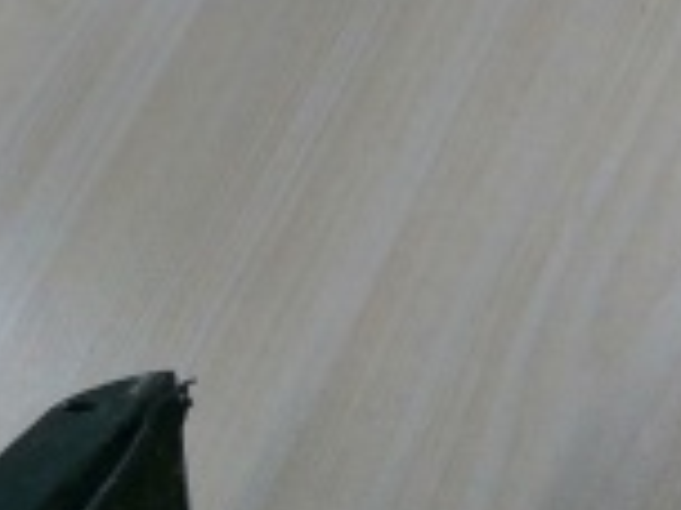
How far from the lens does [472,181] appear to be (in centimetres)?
16.3

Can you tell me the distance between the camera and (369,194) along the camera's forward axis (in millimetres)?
174

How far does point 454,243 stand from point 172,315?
5.8 cm

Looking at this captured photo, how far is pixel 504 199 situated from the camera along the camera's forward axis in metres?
0.158

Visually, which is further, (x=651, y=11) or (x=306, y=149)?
(x=306, y=149)

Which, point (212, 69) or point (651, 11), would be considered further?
point (212, 69)

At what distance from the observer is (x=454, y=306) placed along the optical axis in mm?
153

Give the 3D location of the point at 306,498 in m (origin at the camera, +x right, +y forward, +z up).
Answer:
(-0.005, 0.151, -0.038)

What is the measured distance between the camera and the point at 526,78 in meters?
0.168

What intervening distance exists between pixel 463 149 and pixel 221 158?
54 mm

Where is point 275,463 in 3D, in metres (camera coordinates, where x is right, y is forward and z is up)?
(-0.010, 0.158, -0.034)

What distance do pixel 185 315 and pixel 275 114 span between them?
1.72 inches

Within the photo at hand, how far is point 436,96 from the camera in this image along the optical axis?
0.579 ft

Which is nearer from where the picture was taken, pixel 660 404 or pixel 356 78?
pixel 660 404

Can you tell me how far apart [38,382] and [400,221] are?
0.081m

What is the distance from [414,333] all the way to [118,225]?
78 millimetres

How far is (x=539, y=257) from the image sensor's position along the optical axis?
0.489ft

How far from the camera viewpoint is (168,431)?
0.097m

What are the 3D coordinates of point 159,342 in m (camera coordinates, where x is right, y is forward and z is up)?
(-0.033, 0.184, -0.016)

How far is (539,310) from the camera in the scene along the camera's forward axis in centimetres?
14.5

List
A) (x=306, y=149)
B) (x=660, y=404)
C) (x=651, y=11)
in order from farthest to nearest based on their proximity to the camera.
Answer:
(x=306, y=149), (x=651, y=11), (x=660, y=404)

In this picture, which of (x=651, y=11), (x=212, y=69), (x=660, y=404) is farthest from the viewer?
(x=212, y=69)

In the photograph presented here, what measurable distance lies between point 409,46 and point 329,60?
0.018 metres
